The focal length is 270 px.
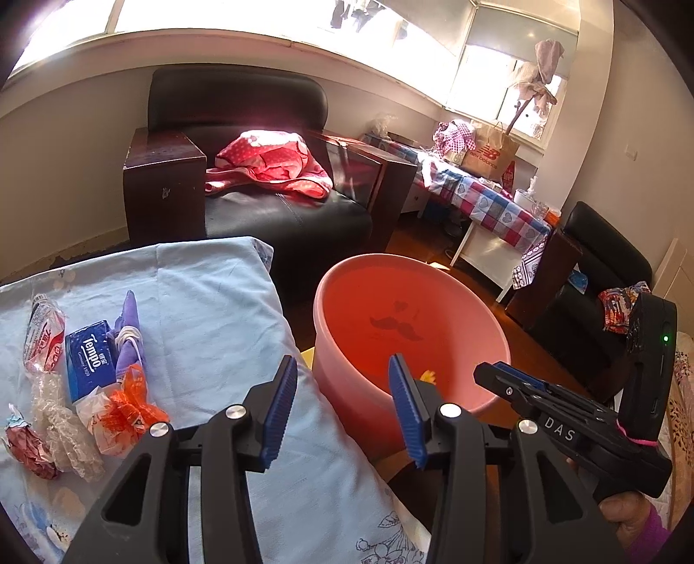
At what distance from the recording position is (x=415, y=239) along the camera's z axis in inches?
65.38

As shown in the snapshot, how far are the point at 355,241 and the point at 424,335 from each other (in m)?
0.535

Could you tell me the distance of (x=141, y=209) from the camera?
0.396 metres

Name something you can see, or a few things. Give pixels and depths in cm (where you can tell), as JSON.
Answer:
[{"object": "pink bucket", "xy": [412, 277], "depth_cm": 35.8}, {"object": "pink dotted cloth", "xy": [269, 165], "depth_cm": 80.3}, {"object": "orange-white wrapper", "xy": [126, 408]}, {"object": "crumpled red wrapper", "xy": [31, 447]}, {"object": "blue Tempo tissue pack", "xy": [88, 362]}, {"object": "black armchair", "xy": [277, 208], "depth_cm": 71.7}]

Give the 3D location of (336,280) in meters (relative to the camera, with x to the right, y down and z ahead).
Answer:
(-0.009, -0.016, 0.290)

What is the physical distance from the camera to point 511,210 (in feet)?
3.647

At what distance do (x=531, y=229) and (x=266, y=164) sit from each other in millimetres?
1223

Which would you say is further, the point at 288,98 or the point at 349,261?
the point at 288,98

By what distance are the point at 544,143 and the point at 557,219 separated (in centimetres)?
69.7

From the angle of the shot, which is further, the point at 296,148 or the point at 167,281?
the point at 296,148

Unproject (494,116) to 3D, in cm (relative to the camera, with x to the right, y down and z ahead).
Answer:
(118.9, -141.2, 152.5)

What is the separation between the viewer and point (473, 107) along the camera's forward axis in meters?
1.609

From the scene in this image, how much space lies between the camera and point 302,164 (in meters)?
0.927

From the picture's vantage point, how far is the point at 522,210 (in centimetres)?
107.6

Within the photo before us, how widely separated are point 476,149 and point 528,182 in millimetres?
537

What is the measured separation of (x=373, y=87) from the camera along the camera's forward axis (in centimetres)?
128.3

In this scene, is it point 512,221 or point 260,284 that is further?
point 512,221

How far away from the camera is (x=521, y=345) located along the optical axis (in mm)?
1108
